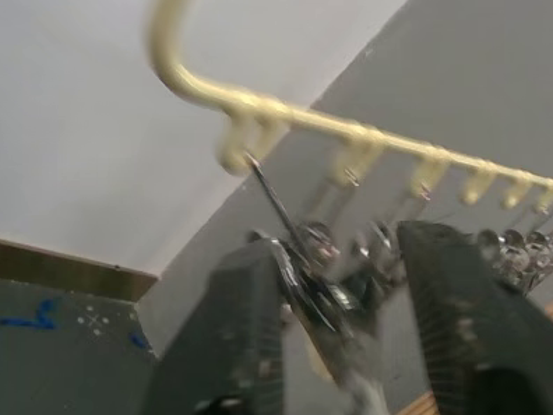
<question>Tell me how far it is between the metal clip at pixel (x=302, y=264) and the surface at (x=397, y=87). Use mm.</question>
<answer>roughly 843 millimetres</answer>
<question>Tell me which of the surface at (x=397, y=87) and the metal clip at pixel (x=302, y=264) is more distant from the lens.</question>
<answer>It would be the surface at (x=397, y=87).</answer>
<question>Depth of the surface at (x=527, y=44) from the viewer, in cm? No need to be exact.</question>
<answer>About 76 centimetres from the camera.</answer>
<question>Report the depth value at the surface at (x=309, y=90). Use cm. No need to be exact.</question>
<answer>I'd say 111 centimetres.</answer>
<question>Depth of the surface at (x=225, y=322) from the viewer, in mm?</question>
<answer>Looks like 79 millimetres.</answer>
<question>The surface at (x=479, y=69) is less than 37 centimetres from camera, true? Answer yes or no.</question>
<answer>No</answer>
